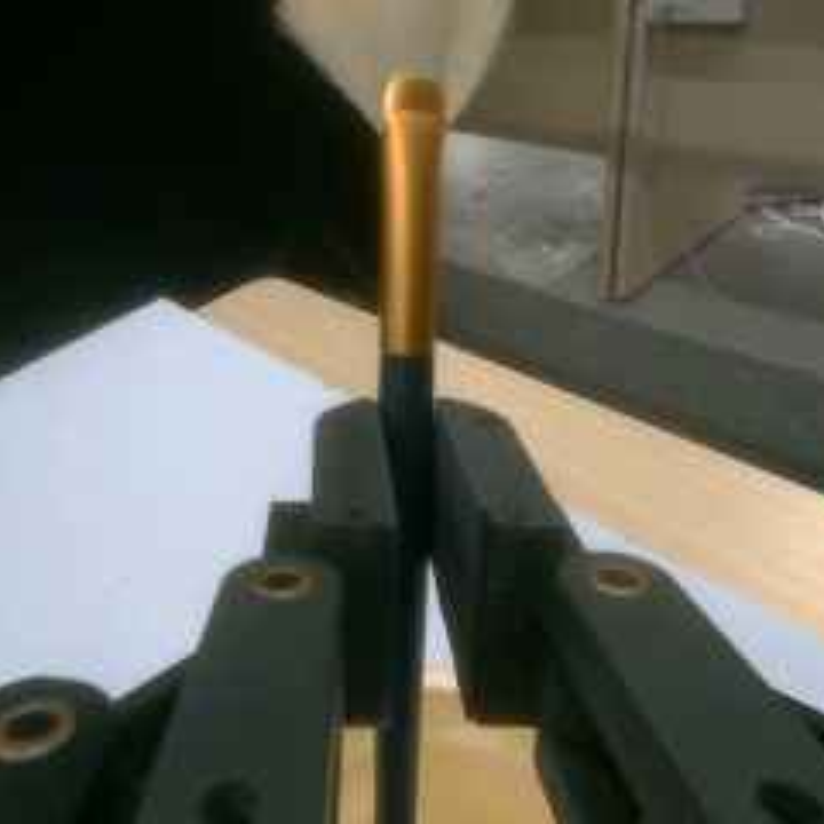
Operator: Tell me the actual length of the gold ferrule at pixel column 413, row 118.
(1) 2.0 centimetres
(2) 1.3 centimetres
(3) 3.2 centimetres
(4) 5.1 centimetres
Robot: 3
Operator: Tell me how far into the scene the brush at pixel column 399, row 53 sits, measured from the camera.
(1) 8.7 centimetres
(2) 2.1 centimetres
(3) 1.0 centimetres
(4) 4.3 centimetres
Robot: 1
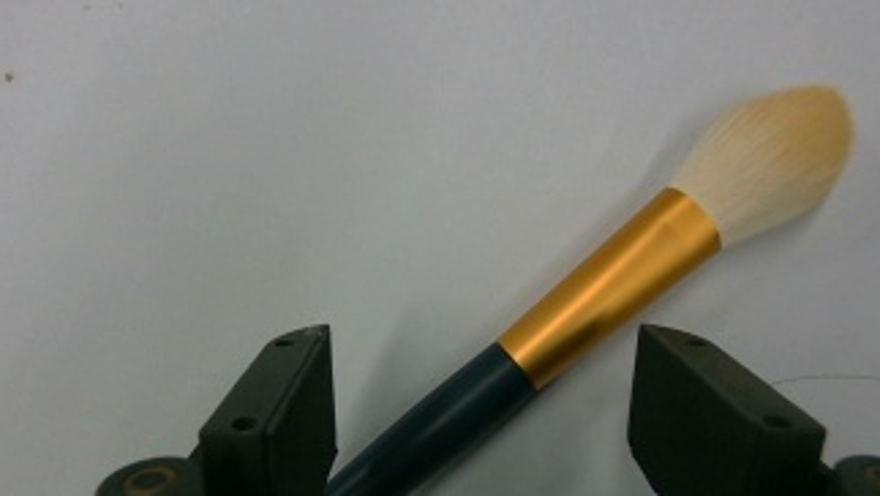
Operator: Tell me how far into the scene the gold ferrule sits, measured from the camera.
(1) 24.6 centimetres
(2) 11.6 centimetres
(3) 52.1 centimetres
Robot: 2
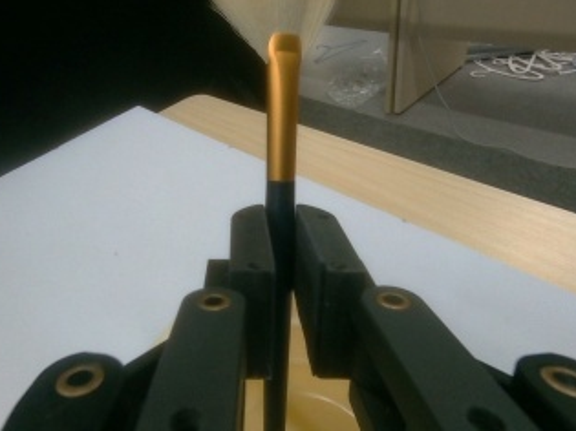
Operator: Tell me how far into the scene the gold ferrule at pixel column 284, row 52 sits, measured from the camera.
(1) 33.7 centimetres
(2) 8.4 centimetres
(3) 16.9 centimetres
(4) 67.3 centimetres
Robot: 2
